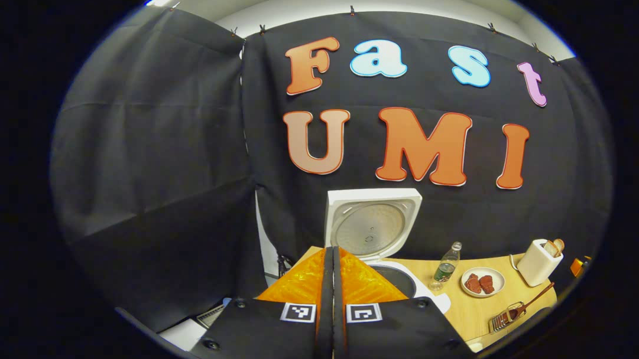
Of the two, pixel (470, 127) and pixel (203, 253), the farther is pixel (203, 253).
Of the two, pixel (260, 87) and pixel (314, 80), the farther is pixel (260, 87).
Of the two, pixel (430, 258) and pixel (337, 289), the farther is pixel (430, 258).
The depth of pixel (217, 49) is 0.650 m.
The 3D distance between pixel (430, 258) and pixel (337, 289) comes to 0.835 m.
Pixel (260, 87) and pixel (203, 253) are 0.956 m apart.
